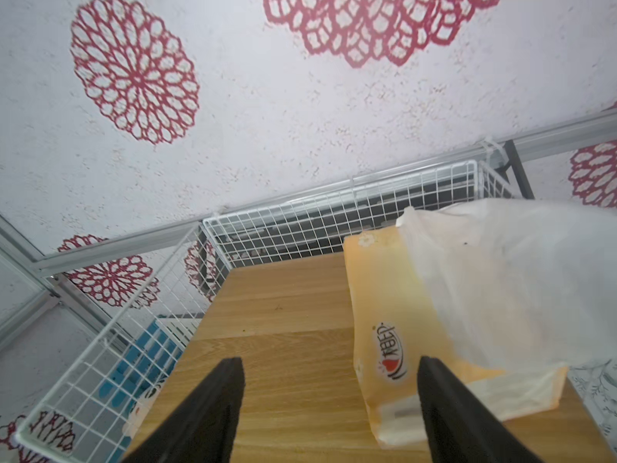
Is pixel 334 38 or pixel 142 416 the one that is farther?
pixel 142 416

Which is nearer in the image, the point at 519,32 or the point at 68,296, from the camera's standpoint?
the point at 519,32

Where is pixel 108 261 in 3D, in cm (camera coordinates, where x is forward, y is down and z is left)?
(59.4, 5.9, 42.7)

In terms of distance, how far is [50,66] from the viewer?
38.7cm

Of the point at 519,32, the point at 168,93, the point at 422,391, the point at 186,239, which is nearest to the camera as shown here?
the point at 422,391

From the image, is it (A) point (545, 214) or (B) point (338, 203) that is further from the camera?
(B) point (338, 203)

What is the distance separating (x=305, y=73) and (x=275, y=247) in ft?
0.832

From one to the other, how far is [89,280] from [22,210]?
7.02 inches

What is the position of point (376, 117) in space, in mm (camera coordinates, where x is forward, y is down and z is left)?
(368, -156, -100)

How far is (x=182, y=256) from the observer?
566 mm

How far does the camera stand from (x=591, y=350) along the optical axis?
0.097m

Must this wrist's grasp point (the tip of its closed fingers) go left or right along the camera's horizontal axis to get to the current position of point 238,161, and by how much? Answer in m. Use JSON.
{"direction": "left", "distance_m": 0.120}

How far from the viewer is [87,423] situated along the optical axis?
0.650 meters

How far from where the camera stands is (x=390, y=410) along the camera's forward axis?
0.120 meters

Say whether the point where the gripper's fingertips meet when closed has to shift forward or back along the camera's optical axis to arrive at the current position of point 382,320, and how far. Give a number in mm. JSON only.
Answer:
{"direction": "forward", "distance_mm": 52}

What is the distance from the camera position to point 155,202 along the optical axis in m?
0.493

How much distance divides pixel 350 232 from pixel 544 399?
31.0 cm

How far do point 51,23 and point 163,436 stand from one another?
509mm

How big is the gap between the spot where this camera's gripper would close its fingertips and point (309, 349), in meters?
0.124

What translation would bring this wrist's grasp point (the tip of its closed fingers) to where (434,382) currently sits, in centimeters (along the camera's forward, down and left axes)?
(-1.2, -0.2, -3.3)

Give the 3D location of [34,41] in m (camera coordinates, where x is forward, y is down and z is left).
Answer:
(0.372, -0.236, 0.363)

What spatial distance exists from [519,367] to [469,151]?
1.108 feet

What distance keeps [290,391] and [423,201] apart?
0.320 metres

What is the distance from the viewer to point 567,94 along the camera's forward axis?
32.1cm

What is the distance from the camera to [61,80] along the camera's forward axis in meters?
0.394

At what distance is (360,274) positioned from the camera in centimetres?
17.9

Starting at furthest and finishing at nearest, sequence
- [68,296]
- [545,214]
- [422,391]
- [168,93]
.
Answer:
1. [68,296]
2. [168,93]
3. [545,214]
4. [422,391]
